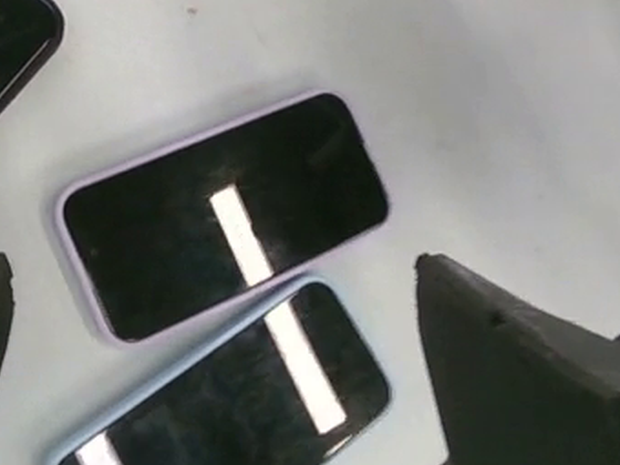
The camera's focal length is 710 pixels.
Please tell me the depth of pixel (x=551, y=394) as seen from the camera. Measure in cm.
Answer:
9.6
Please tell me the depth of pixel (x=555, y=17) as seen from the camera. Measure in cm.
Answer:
41.3
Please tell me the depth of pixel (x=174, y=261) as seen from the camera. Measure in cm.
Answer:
30.3
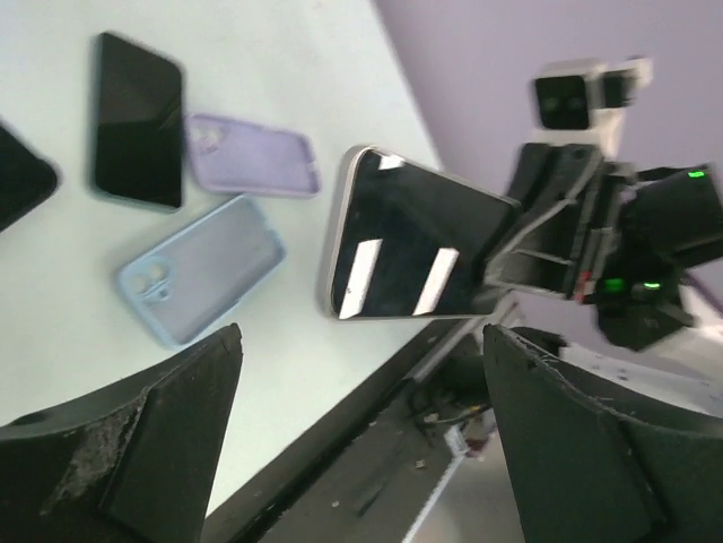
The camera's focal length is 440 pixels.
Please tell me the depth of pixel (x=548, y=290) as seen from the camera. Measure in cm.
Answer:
27.6
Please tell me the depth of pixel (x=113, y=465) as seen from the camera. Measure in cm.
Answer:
7.4
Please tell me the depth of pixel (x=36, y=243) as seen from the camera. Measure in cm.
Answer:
28.3
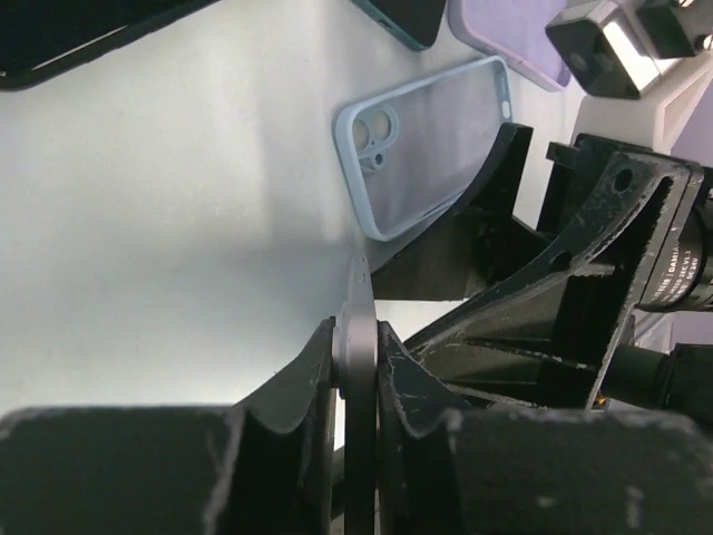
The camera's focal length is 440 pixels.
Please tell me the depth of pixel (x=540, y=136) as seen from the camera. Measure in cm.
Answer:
35.3
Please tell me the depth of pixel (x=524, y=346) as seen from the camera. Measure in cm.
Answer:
17.2
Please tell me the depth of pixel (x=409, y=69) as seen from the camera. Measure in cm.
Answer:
25.0
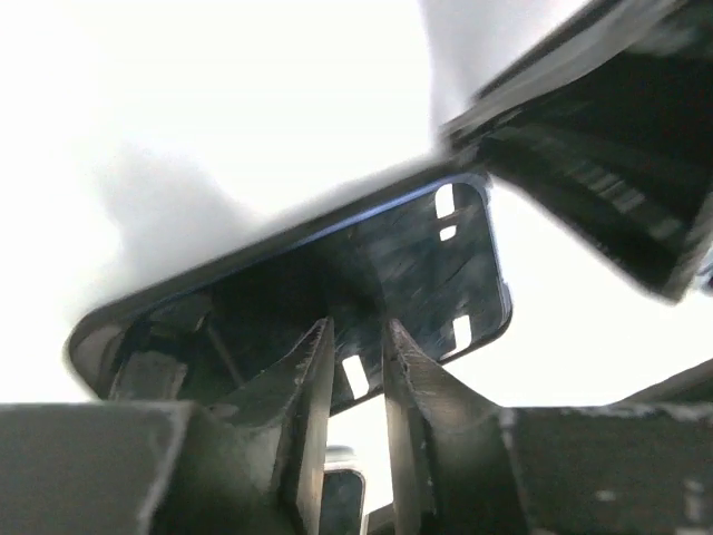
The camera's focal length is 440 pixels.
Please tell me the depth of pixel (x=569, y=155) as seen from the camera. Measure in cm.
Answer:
9.8
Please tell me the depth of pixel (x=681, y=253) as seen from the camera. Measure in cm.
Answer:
8.3
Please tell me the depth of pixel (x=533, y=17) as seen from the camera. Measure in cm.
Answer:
14.7
